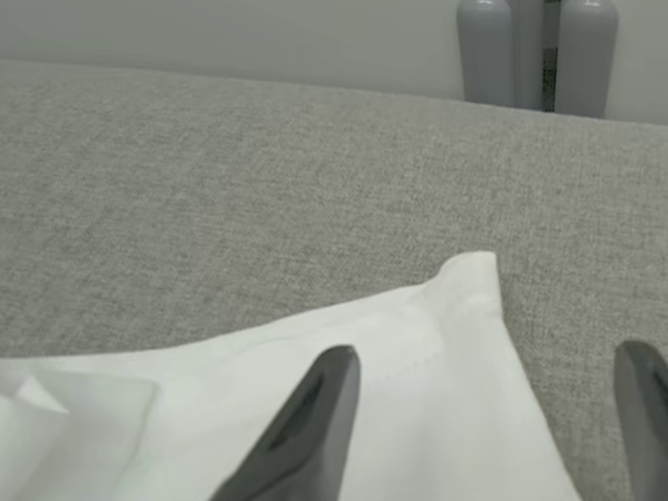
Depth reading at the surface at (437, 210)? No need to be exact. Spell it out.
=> nineteen centimetres
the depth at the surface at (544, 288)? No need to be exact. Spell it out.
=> seventeen centimetres
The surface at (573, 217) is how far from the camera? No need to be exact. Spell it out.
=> eighteen centimetres
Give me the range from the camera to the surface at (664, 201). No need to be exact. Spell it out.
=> eighteen centimetres
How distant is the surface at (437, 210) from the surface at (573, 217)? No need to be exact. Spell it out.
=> four centimetres
